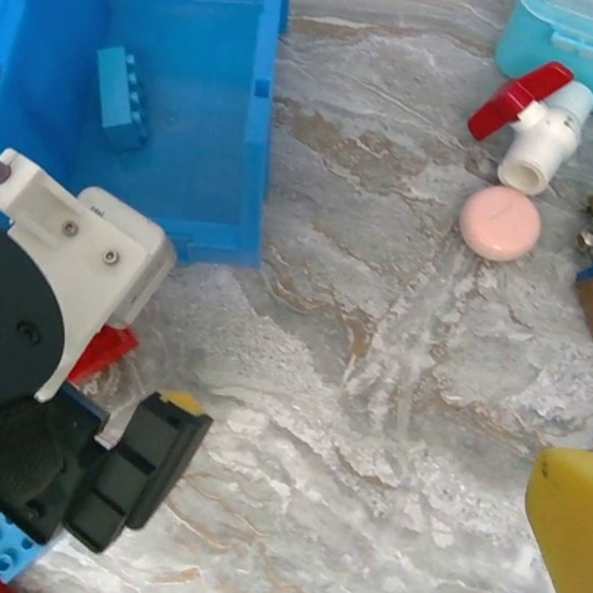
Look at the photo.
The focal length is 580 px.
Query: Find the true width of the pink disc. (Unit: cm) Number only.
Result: 4.9
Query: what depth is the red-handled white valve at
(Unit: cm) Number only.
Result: 36.2
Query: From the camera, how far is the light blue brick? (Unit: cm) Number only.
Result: 38.3
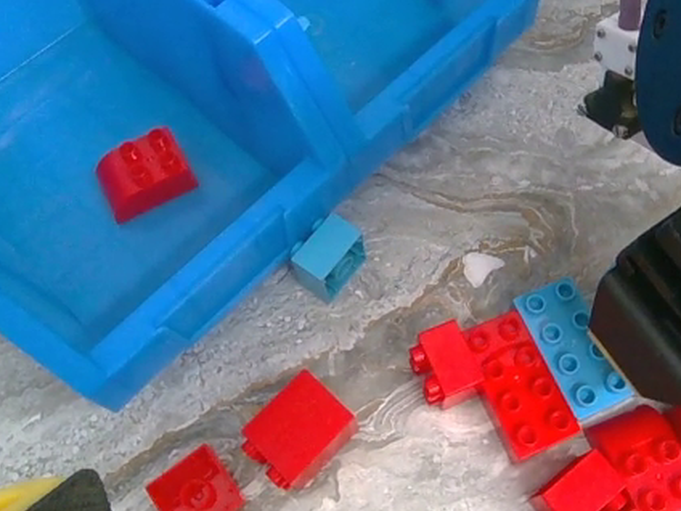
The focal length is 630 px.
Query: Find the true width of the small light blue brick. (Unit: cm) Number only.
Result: 3.8
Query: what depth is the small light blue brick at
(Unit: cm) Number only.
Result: 30.1
